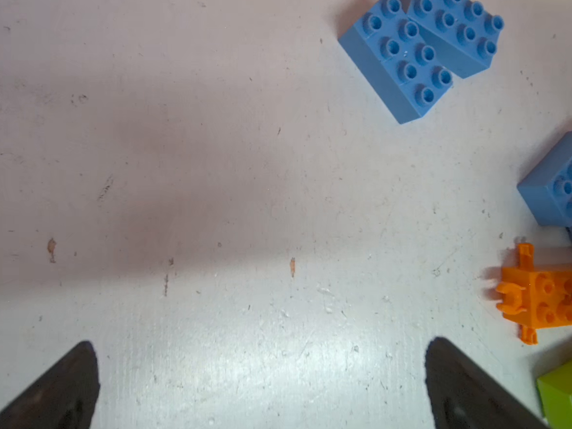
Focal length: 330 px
### Of the pronged orange lego at (538,304) and the blue brick at (385,45), which is farther away from the fingertips on the gripper?
The pronged orange lego.

### Which way does the pronged orange lego at (538,304) have to go in the picture to reach the blue lego at (567,182)? Up or down?
Up.

### The blue brick at (385,45) is the destination. Which way should the blue lego at (567,182) be pushed: left or right?
Left.

